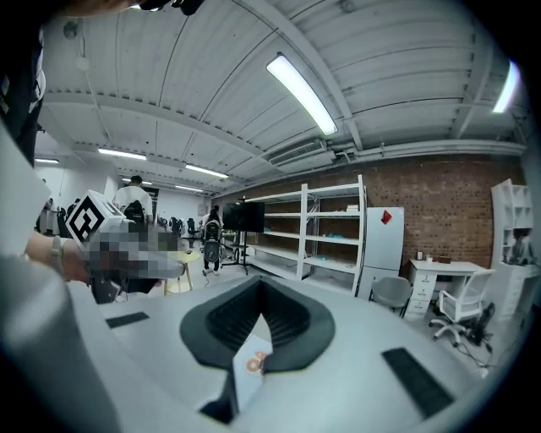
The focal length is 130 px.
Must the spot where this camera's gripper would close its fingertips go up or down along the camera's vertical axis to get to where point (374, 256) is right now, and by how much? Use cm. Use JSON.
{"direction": "down", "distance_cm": 50.4}

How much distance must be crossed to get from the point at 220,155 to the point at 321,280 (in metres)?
3.541

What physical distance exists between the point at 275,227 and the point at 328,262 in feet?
5.709

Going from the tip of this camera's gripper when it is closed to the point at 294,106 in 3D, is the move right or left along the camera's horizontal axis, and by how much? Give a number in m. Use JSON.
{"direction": "right", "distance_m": 0.455}

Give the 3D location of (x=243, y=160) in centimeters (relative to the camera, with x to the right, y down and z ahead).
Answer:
(-47.8, -143.3, 308.3)

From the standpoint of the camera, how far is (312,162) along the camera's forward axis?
2449 millimetres

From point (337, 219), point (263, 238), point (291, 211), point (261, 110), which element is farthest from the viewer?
point (263, 238)

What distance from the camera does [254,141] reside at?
2.346 meters

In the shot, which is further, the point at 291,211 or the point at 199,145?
the point at 291,211

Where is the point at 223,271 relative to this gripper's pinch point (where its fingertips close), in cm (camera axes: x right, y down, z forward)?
(-91.0, 123.5, 269.4)

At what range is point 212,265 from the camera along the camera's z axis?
2982mm

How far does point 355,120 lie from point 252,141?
187.6 centimetres

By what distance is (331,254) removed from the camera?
234.4 cm

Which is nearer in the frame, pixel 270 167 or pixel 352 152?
pixel 352 152

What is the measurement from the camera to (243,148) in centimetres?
231.2

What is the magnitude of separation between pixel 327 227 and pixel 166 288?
290.1cm

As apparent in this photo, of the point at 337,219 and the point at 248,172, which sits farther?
the point at 248,172

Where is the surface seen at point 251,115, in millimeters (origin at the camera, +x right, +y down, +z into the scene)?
(-171, -1558, 1664)

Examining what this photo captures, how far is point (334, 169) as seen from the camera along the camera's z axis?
245.9cm

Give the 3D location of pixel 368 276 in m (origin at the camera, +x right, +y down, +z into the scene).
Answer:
(1.492, 0.846, 1.403)

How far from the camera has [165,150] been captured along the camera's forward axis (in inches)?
96.66

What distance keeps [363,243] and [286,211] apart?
6.387 feet

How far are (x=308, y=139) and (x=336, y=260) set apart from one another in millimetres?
2238

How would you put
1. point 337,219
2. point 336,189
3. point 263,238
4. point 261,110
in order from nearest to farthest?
1. point 261,110
2. point 336,189
3. point 337,219
4. point 263,238

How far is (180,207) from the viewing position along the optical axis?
16.671 ft

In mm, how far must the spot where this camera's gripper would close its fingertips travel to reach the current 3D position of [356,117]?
2191

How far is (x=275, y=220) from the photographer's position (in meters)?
3.482
